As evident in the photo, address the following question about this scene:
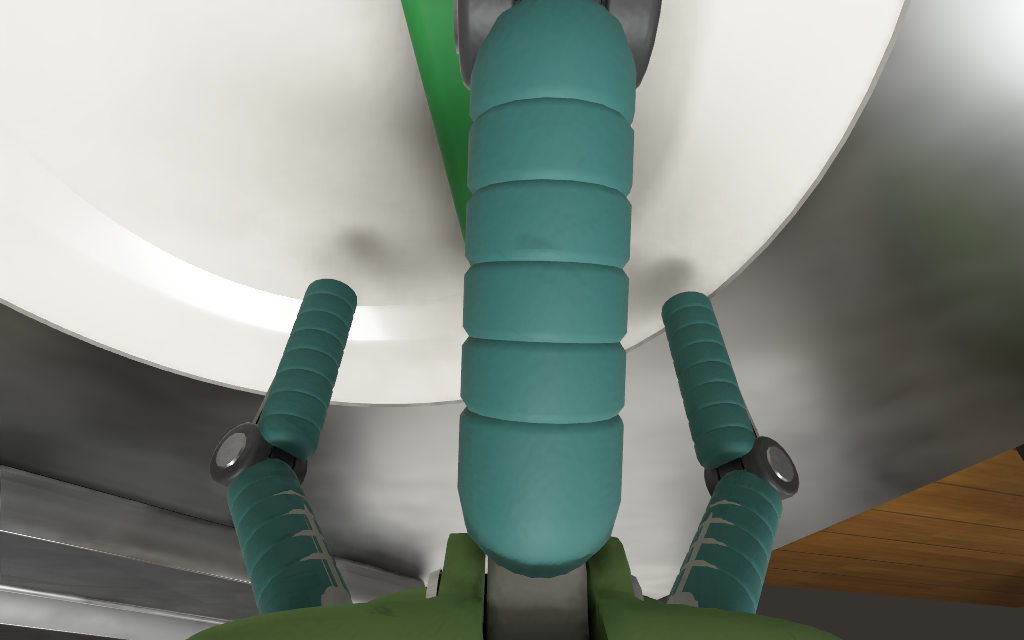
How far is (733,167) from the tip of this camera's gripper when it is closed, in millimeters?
56

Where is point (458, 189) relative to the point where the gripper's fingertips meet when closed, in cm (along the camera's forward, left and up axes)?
(0.7, 1.5, 0.9)

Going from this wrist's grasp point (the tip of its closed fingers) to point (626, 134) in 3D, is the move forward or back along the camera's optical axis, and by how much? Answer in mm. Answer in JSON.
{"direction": "back", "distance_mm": 87}

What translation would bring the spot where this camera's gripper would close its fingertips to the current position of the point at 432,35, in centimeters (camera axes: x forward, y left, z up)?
(-2.2, 1.7, 3.2)

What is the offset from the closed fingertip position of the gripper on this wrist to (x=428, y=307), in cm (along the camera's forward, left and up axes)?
(5.8, 3.0, -2.0)

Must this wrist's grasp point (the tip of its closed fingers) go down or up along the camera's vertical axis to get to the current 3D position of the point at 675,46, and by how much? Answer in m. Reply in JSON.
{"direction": "up", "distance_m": 0.034}

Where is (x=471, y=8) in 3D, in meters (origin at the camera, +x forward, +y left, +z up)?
(0.041, 0.003, 0.024)

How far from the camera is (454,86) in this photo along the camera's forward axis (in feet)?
0.376

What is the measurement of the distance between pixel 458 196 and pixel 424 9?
0.148 feet

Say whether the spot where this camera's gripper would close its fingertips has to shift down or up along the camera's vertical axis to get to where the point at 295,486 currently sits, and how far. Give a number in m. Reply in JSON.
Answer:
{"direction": "down", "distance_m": 0.059}

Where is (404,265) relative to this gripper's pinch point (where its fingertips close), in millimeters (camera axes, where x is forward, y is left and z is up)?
(45, 36, -7)

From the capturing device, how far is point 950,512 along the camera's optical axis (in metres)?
2.948

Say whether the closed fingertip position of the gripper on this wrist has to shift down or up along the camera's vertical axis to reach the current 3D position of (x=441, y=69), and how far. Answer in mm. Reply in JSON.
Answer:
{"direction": "up", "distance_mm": 28}

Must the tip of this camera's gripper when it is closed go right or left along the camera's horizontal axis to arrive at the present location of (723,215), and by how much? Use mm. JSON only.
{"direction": "right", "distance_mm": 57}

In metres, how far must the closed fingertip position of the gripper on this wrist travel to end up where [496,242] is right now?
0.091

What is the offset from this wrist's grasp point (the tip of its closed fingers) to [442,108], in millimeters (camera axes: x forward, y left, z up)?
(-10, 17, 23)

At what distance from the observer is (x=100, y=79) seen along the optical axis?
0.126 meters

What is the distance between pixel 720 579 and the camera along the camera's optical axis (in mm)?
92
